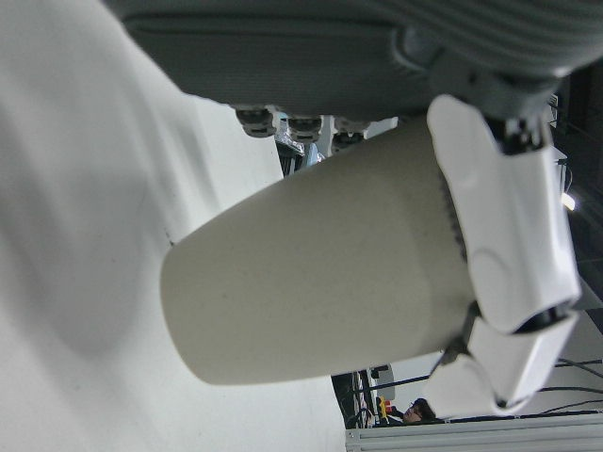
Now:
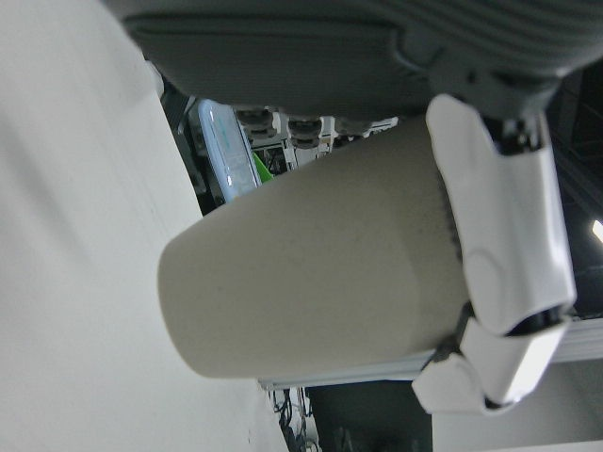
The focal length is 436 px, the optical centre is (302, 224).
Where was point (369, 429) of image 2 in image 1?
out of view
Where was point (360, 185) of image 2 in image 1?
moved
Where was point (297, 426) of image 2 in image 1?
out of view
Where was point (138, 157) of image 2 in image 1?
hidden
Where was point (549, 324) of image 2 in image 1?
on the gripper
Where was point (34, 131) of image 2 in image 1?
hidden
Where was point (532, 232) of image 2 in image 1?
moved
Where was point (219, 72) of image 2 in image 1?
on the gripper
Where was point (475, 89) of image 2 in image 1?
on the gripper
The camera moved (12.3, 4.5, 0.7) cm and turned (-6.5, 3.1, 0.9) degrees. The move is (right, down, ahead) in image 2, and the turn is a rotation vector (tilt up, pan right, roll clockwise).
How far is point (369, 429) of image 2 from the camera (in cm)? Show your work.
Same point in image 1: out of view, so can't triangulate
Depth ≈ 119.8 cm
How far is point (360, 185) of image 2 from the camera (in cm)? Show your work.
Same point in image 1: it moved, so can't triangulate
Depth ≈ 11.1 cm
